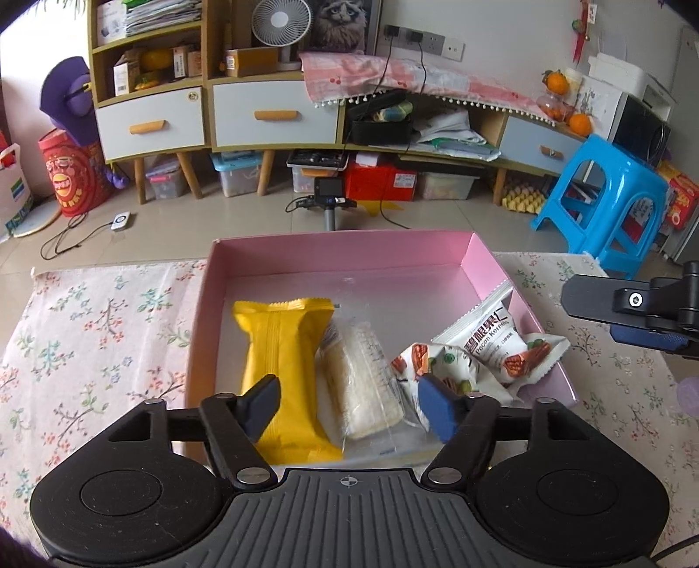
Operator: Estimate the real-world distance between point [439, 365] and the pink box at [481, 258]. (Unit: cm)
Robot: 15.6 cm
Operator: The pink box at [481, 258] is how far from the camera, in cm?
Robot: 29.6 cm
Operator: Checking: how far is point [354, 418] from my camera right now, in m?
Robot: 0.182 m
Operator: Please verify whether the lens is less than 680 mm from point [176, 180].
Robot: No
